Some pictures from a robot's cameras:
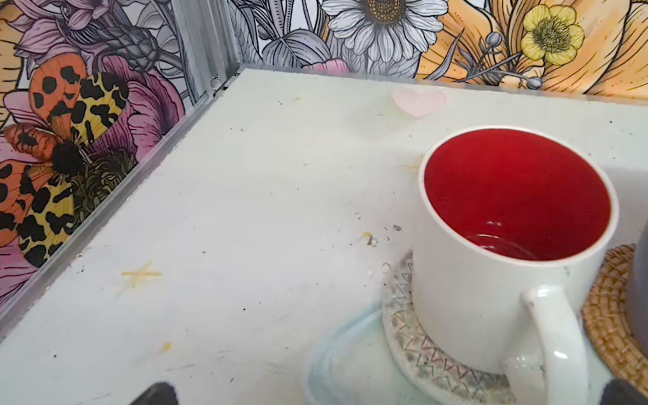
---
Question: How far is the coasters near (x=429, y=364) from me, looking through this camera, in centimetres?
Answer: Estimated at 20.9 cm.

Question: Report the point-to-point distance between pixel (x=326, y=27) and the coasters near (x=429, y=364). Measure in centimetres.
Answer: That's roughly 35.5 cm.

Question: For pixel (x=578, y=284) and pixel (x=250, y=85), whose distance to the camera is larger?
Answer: Looks like pixel (x=250, y=85).

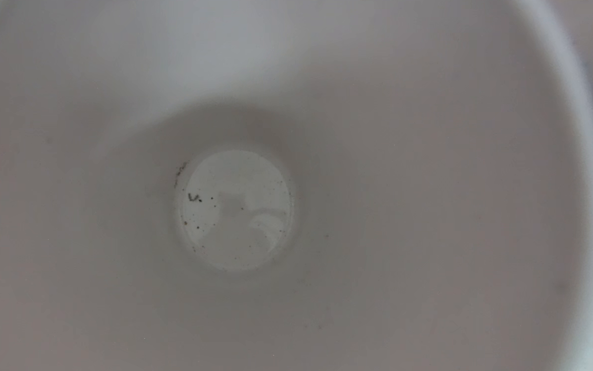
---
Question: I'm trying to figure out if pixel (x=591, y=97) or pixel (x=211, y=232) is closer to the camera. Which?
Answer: It's pixel (x=211, y=232).

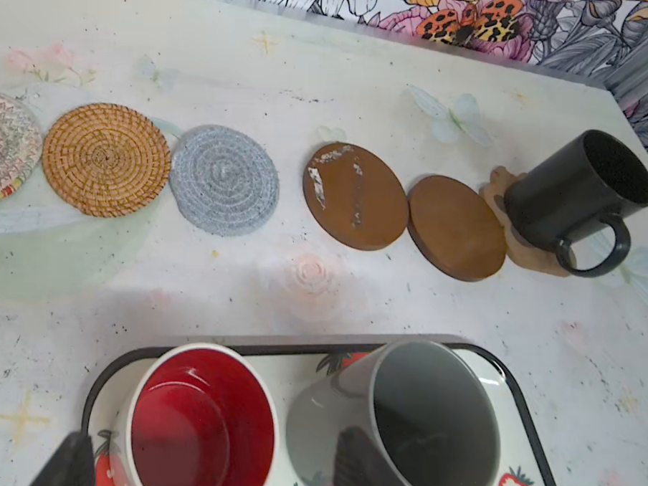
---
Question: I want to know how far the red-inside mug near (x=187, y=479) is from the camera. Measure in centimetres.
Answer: About 31.6 cm.

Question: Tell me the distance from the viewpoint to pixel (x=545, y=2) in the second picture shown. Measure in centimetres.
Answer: Estimated at 20.6 cm.

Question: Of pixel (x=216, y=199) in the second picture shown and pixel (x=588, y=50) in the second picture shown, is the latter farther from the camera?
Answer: yep

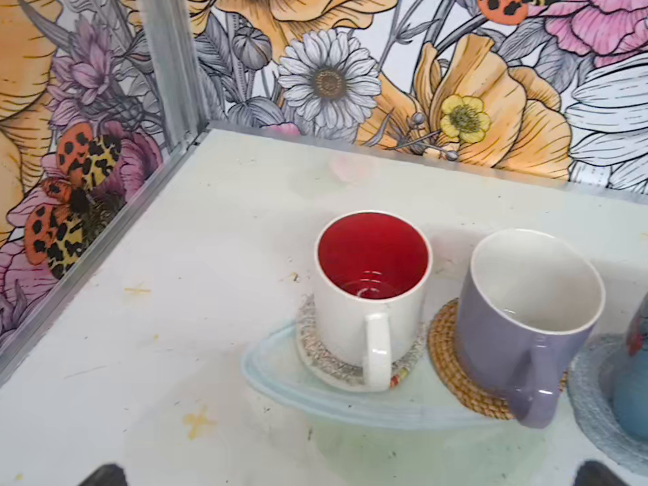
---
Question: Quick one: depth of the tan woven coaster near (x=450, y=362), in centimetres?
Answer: I'd say 35.2 cm.

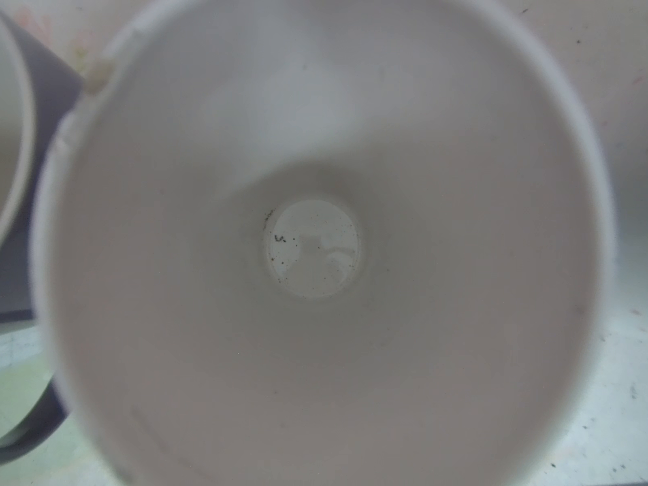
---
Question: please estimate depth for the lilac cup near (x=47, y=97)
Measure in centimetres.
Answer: Close to 5.9 cm.

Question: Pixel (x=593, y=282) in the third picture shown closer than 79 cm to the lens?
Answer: yep

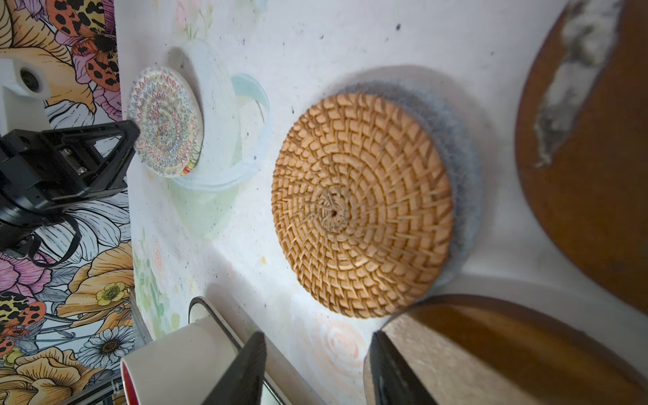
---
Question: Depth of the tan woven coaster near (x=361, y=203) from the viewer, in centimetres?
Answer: 10.8 cm from the camera.

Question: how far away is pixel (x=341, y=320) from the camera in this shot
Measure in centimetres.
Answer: Maybe 14.3 cm.

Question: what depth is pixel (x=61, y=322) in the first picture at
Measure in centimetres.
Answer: I'd say 26.4 cm.

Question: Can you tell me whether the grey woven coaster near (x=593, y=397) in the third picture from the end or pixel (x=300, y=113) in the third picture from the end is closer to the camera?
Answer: That's the grey woven coaster near (x=593, y=397) in the third picture from the end.

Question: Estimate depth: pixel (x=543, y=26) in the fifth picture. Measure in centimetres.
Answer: Looks like 16.7 cm.

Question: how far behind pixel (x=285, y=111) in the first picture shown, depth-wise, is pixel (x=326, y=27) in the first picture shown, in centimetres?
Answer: Something like 6.0 cm.

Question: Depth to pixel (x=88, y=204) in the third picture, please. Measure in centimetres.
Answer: Somewhere near 35.6 cm.

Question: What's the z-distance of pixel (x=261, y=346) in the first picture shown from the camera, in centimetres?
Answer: It's roughly 23.8 cm from the lens.

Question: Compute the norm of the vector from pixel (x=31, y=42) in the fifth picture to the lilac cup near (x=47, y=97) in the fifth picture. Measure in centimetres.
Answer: Best guess: 1.6 cm.

